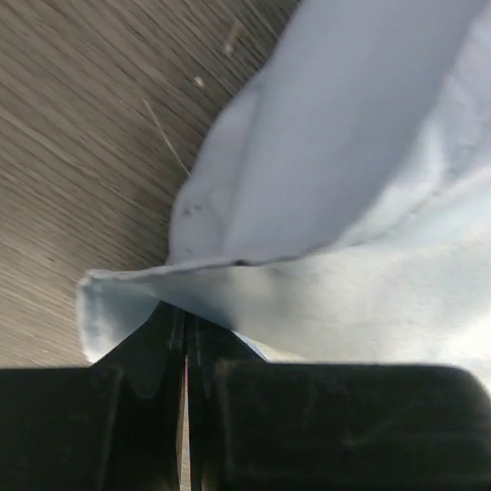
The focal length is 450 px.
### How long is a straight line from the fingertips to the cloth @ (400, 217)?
Estimated at 0.08 m.

